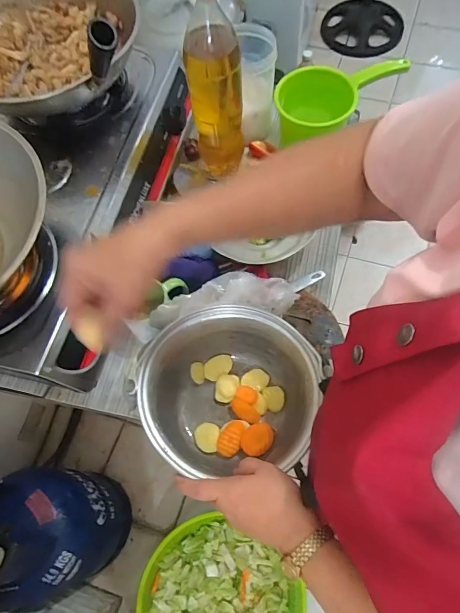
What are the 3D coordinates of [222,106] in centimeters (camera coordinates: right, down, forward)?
(-1.1, -32.7, 70.0)

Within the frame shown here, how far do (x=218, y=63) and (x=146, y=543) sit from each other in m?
1.237

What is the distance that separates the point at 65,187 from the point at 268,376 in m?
0.476

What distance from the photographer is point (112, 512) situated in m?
0.972

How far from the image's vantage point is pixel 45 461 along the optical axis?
3.655 ft

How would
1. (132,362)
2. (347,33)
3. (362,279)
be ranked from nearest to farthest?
(132,362) < (362,279) < (347,33)

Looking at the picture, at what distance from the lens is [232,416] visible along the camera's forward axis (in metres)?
0.547

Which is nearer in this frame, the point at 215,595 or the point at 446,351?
the point at 446,351

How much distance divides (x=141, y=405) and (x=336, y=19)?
7.398 feet

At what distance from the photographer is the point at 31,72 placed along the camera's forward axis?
705 mm

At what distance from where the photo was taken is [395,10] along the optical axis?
6.966 feet

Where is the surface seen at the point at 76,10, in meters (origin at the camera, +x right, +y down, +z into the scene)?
(-0.280, -0.528, 0.796)

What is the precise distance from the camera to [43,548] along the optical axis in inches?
29.72

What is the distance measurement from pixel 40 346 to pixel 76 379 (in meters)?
0.075

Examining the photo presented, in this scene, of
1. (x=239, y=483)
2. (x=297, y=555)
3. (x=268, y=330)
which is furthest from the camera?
(x=268, y=330)

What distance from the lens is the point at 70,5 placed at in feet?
2.647

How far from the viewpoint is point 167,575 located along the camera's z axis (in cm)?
89.2

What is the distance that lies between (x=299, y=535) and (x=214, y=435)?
22.0 cm

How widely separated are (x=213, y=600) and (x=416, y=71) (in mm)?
2307

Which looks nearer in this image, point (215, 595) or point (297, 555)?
point (297, 555)

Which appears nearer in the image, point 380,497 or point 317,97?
point 380,497

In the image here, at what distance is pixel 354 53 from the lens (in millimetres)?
2015

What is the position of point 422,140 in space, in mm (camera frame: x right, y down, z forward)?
(142, -116, 292)
